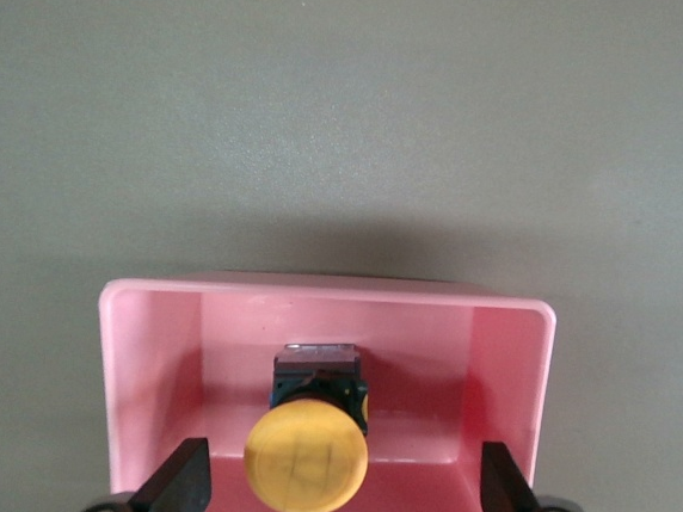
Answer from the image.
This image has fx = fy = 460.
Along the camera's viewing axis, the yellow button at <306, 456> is 14.4 cm out.
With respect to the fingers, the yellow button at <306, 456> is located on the left.
